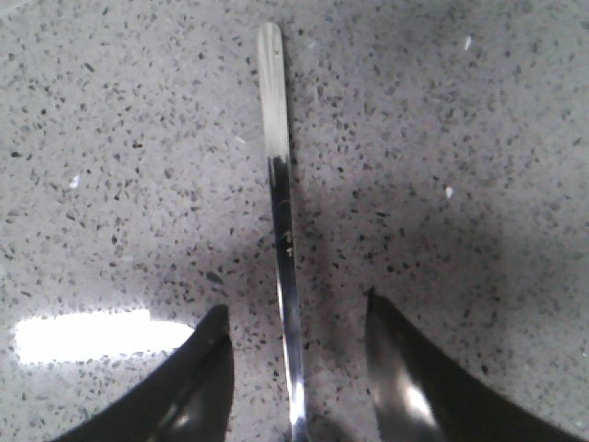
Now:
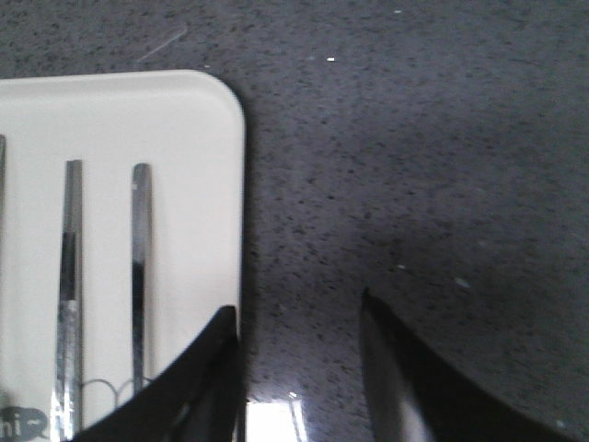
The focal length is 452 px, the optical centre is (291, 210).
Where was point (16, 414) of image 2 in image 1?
out of view
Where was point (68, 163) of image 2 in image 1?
out of view
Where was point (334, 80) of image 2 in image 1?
out of view
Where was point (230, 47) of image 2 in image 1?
out of view
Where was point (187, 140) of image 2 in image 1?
out of view
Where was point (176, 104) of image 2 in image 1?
out of view
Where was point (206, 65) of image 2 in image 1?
out of view
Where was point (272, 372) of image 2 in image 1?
out of view
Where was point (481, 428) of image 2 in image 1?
on the gripper
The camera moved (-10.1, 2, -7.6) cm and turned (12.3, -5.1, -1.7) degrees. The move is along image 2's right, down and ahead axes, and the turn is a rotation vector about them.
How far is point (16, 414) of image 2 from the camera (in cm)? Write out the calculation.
In image 1: out of view, so can't triangulate
Depth ≈ 22.8 cm
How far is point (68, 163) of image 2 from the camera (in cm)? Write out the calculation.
In image 1: out of view, so can't triangulate
Depth ≈ 24.9 cm
